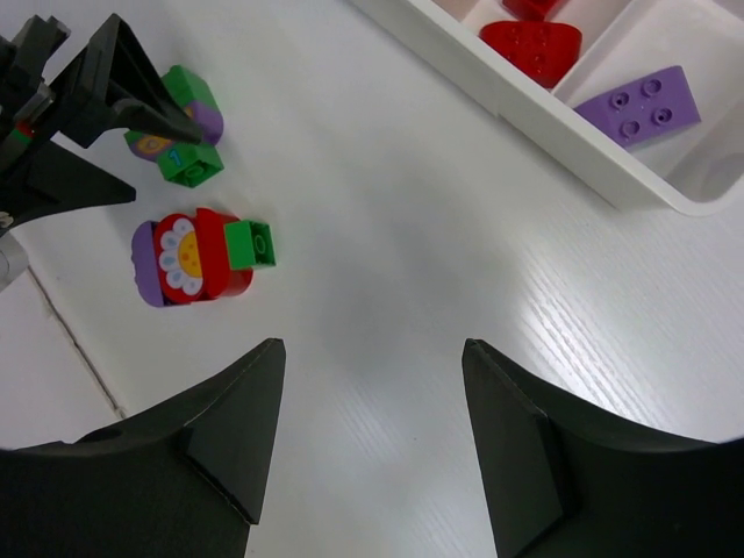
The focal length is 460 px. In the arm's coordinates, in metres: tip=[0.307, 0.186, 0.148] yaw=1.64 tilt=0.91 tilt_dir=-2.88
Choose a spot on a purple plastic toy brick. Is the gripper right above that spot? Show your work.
Purple plastic toy brick: pixel (655, 105)
Spot straight below the gripper: (431, 323)
Gap right in the picture: about 0.124 m
Gap up in the picture: about 0.118 m
Picture right, in the arm's axes = (cos(yaw), sin(yaw)) = (cos(1.64), sin(1.64)) = (-0.069, 0.998)
Picture up, in the arm's axes = (-sin(yaw), cos(yaw)) = (-0.998, -0.069)
Move = gap right * picture right + gap up * picture up = 0.124 * (-0.069, 0.998) + 0.118 * (-0.998, -0.069) = (-0.126, 0.116) m
Target = tip + move = (0.307, 0.186) + (-0.126, 0.116) = (0.181, 0.302) m
Distance to move = sqrt((-0.126)^2 + 0.116^2) = 0.171 m
Lined up (within 0.02 m)? 0.171 >= 0.02, so no
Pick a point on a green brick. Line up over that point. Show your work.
Green brick: pixel (249, 237)
Spot straight below the gripper: (431, 323)
Gap right in the picture: about -0.117 m
Gap up in the picture: about 0.058 m
Picture right, in the arm's axes = (cos(yaw), sin(yaw)) = (cos(1.64), sin(1.64)) = (-0.069, 0.998)
Picture up, in the arm's axes = (-sin(yaw), cos(yaw)) = (-0.998, -0.069)
Move = gap right * picture right + gap up * picture up = -0.117 * (-0.069, 0.998) + 0.058 * (-0.998, -0.069) = (-0.050, -0.121) m
Target = tip + move = (0.307, 0.186) + (-0.050, -0.121) = (0.257, 0.065) m
Distance to move = sqrt((-0.050)^2 + (-0.121)^2) = 0.131 m
Lined up to begin with (within 0.02 m)? 0.131 >= 0.02, so no
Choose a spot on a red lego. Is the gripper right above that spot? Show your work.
Red lego: pixel (543, 49)
Spot straight below the gripper: (431, 323)
Gap right in the picture: about 0.071 m
Gap up in the picture: about 0.162 m
Picture right, in the arm's axes = (cos(yaw), sin(yaw)) = (cos(1.64), sin(1.64)) = (-0.069, 0.998)
Picture up, in the arm's axes = (-sin(yaw), cos(yaw)) = (-0.998, -0.069)
Move = gap right * picture right + gap up * picture up = 0.071 * (-0.069, 0.998) + 0.162 * (-0.998, -0.069) = (-0.167, 0.060) m
Target = tip + move = (0.307, 0.186) + (-0.167, 0.060) = (0.140, 0.246) m
Distance to move = sqrt((-0.167)^2 + 0.060^2) = 0.177 m
Lined up (within 0.02 m)? 0.177 >= 0.02, so no
